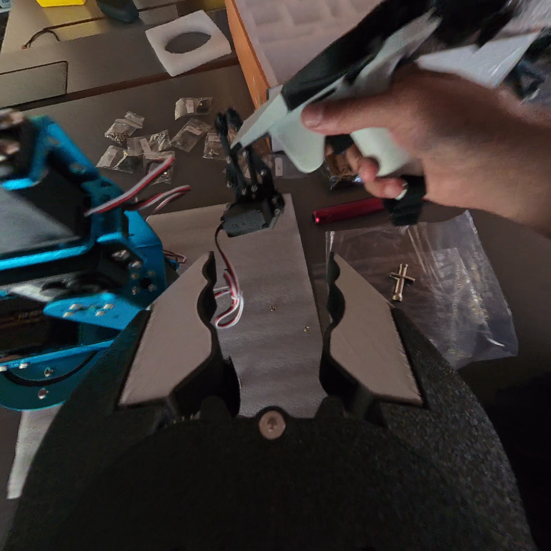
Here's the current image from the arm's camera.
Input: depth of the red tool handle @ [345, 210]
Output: ~0.282 metres
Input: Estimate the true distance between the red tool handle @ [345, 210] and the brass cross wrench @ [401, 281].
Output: ~0.105 metres
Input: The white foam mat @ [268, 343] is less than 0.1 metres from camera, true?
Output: no
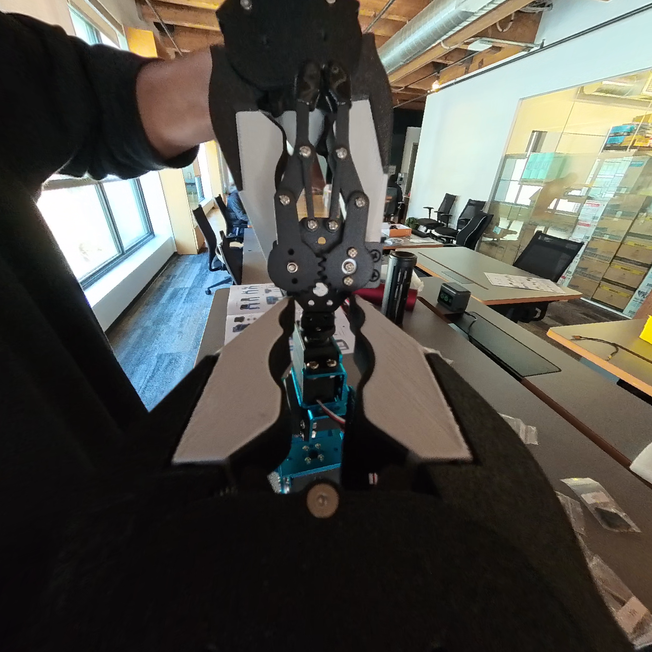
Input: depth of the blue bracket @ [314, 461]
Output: ~0.210 metres
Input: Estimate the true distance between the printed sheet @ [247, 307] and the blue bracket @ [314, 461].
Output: ~0.560 metres
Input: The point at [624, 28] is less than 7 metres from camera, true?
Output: yes
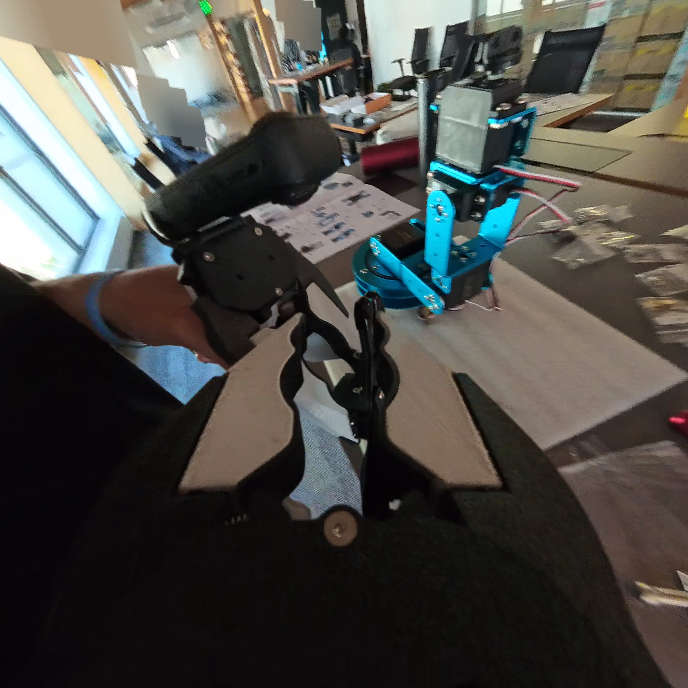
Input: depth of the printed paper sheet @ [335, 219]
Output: ~0.607 metres
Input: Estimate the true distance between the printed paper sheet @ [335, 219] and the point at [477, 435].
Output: ~0.607 metres
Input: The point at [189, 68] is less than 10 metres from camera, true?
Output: yes
